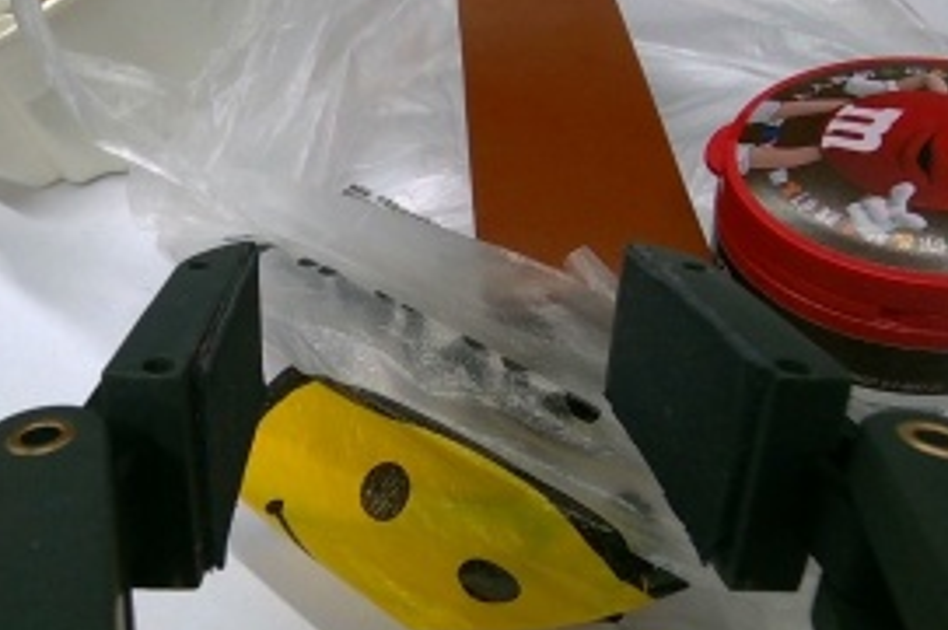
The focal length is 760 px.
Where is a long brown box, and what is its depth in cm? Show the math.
Position in the image: (550, 82)
Endpoints: (467, 119), (646, 83)
Size in pixels = √((646 − 467)² + (119 − 83)²) = 183 px
True size ≈ 4.7 cm
Depth = focal length × true size ÷ size in pixels = 760 × 4.7 ÷ 183 = 19.5 cm
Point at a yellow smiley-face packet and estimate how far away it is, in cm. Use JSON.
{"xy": [428, 530], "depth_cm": 14.9}
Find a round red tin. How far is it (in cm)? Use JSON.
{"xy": [939, 194], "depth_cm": 12.1}
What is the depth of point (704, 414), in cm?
8.1
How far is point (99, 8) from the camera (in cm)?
28.2
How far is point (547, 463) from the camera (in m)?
0.142
